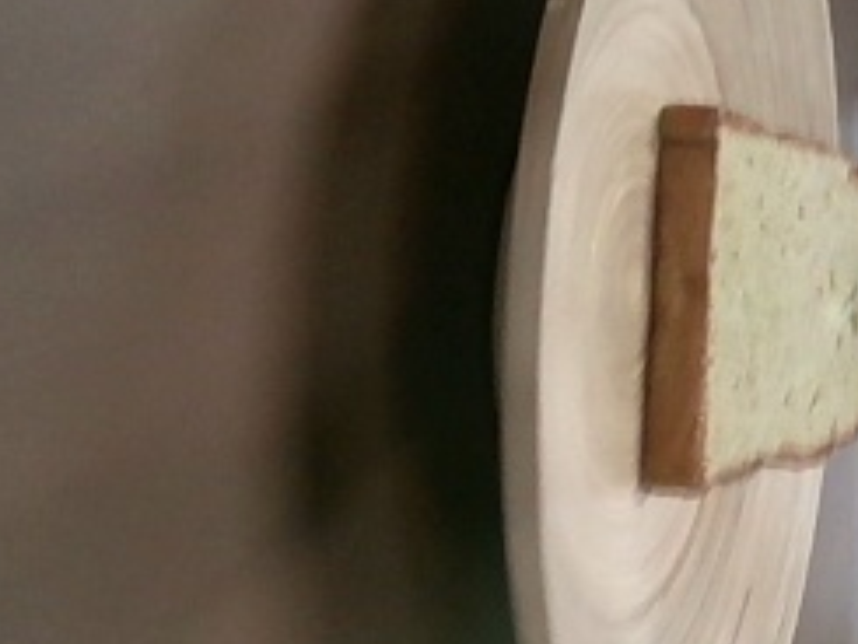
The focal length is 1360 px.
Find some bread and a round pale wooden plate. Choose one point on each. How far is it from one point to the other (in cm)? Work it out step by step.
Bread: pixel (765, 344), depth: about 43.0 cm
Round pale wooden plate: pixel (656, 600), depth: about 40.2 cm
Offset across the image: about 8.2 cm
Depth offset = 43.0 - 40.2 = 2.8 cm
Total distance = sqrt(offset across the image^2 + depth offset^2) = sqrt(8.2^2 + 2.8^2) = 8.7 cm
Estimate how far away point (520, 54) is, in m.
0.34
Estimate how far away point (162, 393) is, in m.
0.22
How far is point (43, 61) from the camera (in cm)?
18.9
